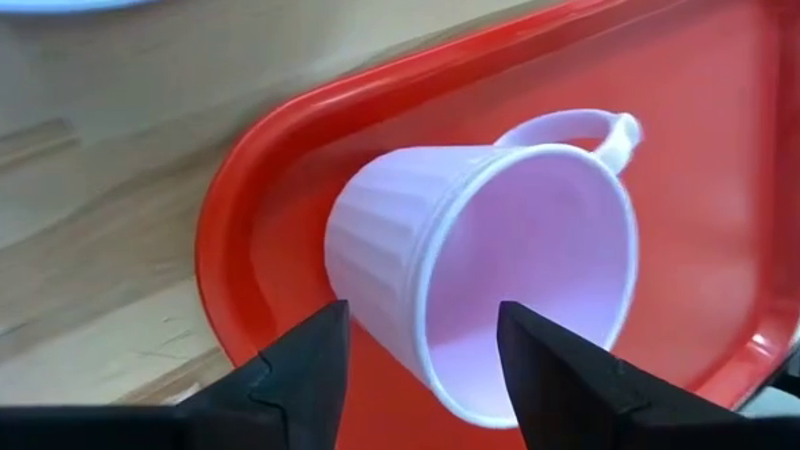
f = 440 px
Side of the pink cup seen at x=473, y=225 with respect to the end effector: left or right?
right
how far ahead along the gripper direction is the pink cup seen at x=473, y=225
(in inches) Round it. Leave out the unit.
3
